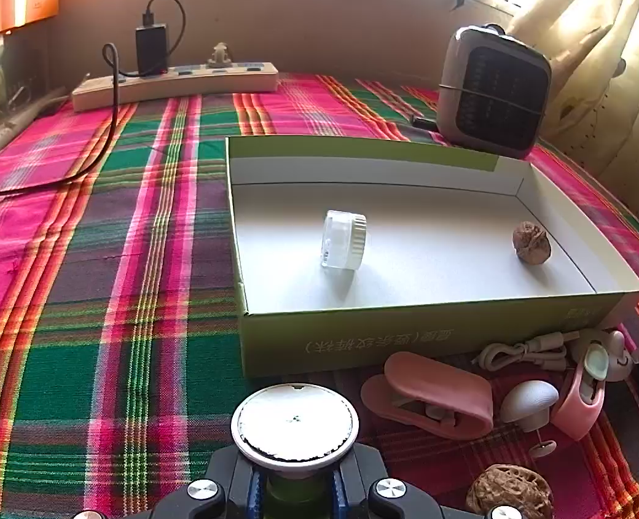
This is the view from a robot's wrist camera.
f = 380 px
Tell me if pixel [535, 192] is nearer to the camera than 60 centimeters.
yep
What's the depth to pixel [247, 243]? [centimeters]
19.2 centimeters
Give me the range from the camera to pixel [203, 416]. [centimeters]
12.1 centimeters
